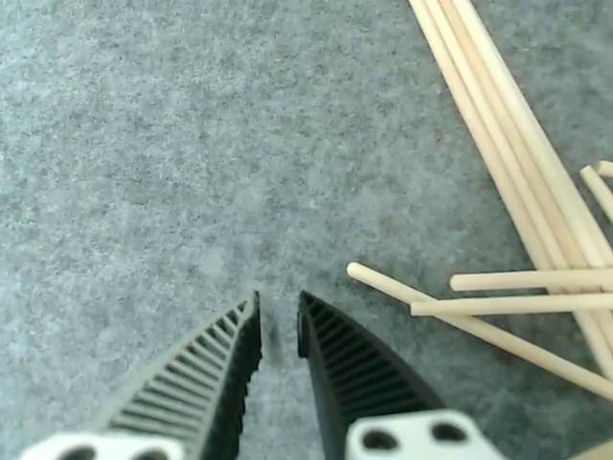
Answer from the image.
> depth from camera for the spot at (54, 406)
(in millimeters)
Looking through the camera, the spot at (54, 406) is about 172mm away.
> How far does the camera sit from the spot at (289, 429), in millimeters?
The z-distance from the camera to the spot at (289, 429) is 159mm.
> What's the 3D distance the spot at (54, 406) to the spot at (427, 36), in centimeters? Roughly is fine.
The distance separating the spot at (54, 406) and the spot at (427, 36) is roughly 22cm.
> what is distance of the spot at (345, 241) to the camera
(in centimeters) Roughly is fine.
The spot at (345, 241) appears at a camera distance of 17cm.
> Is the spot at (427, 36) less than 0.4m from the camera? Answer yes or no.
yes
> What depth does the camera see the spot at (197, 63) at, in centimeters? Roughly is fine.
In camera coordinates, the spot at (197, 63) has a depth of 20cm.
